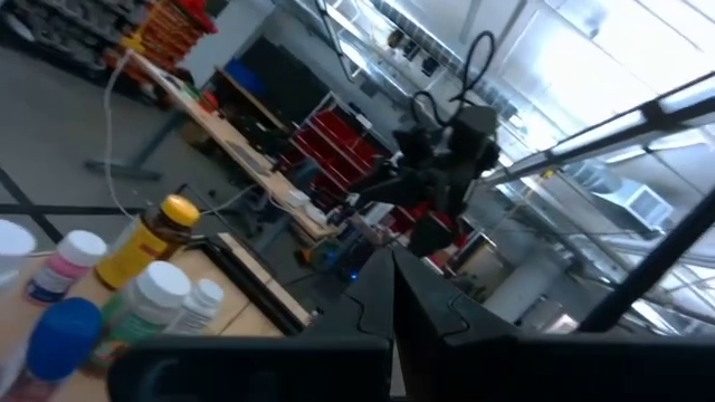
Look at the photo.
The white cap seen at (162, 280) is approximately 5 centimeters in width.
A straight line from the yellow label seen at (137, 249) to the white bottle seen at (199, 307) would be 11 centimeters long.
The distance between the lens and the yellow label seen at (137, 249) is 46 centimeters.
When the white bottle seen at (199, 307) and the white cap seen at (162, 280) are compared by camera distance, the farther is the white bottle.
